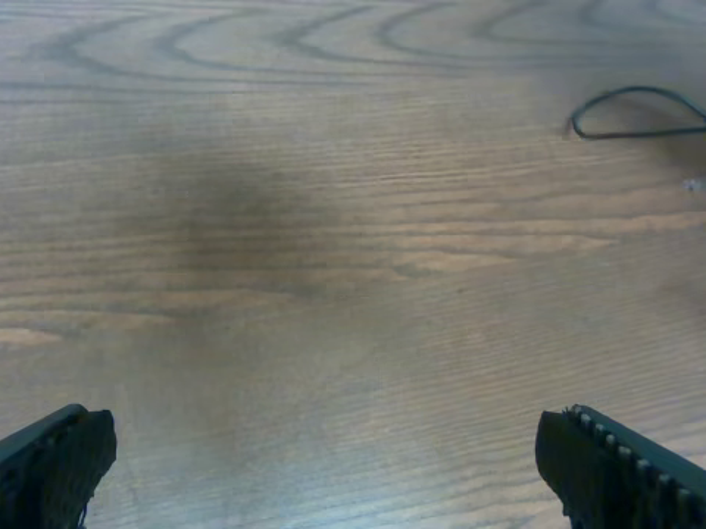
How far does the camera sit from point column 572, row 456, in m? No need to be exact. 0.09 m.
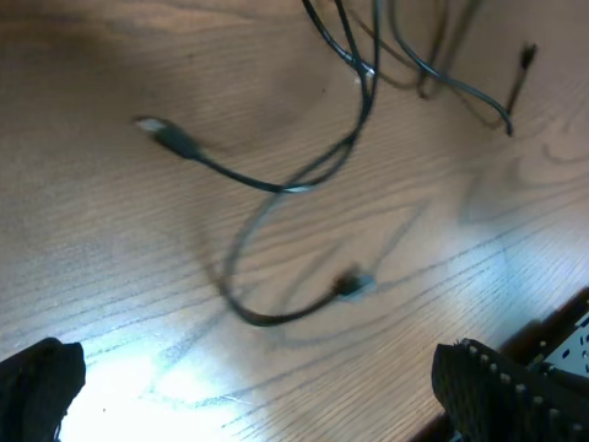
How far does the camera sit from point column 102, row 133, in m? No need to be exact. 0.23 m.
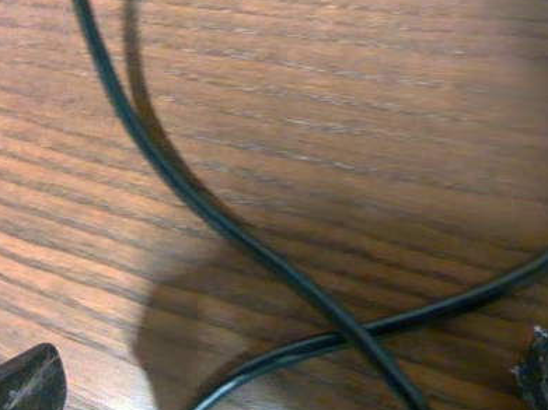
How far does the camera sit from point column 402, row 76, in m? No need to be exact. 0.11 m.
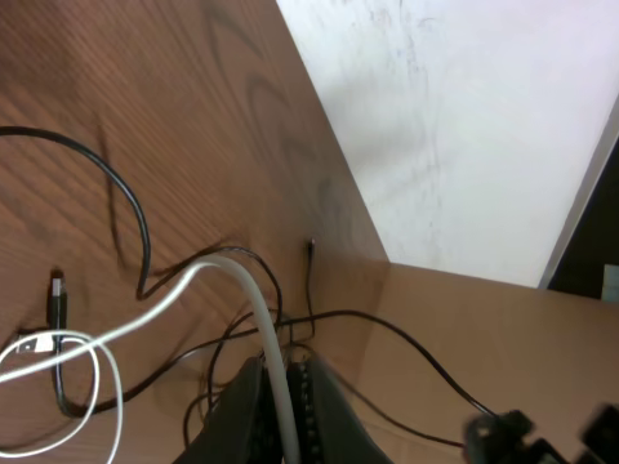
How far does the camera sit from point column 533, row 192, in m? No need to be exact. 0.68 m.
